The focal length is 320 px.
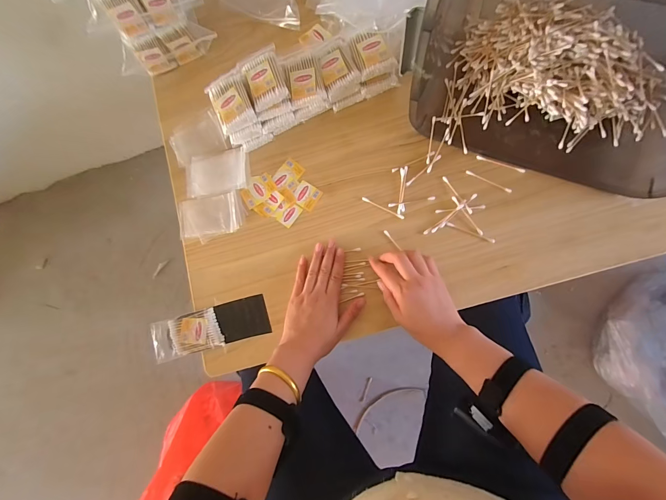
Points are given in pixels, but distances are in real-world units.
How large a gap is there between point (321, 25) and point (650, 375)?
1045mm

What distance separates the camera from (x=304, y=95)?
0.48 metres

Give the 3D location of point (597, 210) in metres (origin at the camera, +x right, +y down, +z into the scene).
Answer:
(0.372, -0.056, 0.448)

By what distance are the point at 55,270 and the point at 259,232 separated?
960 millimetres

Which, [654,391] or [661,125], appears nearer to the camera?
[661,125]

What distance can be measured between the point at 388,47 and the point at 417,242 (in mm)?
292

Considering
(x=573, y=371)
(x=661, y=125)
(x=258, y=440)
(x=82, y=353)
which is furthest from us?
(x=82, y=353)

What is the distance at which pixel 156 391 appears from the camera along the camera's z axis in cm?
105.1

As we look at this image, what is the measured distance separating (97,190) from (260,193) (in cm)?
89.5

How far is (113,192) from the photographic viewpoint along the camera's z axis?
3.611ft

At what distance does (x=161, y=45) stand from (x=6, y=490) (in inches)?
50.77

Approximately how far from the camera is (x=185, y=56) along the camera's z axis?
1.912ft

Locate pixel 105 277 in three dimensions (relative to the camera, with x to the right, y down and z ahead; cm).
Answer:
(-76.2, 9.1, 106.5)

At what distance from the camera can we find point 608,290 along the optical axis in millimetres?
843

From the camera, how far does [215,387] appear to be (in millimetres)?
866

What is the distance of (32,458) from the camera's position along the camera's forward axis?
0.95 metres

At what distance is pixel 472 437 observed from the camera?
0.40 m

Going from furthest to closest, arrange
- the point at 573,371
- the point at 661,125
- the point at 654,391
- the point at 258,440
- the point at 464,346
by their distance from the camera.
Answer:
the point at 573,371, the point at 654,391, the point at 661,125, the point at 464,346, the point at 258,440

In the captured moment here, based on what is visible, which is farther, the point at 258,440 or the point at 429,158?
the point at 429,158

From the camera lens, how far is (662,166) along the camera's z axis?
1.377 ft

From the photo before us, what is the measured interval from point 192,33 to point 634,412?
1266 mm

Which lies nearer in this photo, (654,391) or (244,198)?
(244,198)

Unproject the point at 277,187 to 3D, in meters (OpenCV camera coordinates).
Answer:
(-0.093, -0.104, 0.531)
